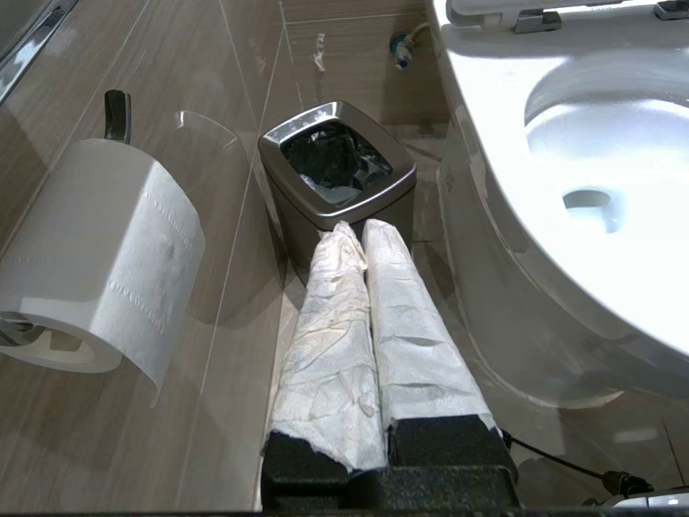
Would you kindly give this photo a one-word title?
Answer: Restroom
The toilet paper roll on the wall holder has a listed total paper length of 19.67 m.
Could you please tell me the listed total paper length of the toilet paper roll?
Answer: The listed total paper length of the toilet paper roll is 19.67 m.
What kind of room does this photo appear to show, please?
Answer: It shows a bathroom with tiled walls.
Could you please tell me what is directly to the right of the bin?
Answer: A white toilet
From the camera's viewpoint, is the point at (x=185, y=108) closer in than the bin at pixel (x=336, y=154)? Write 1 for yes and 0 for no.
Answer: 1
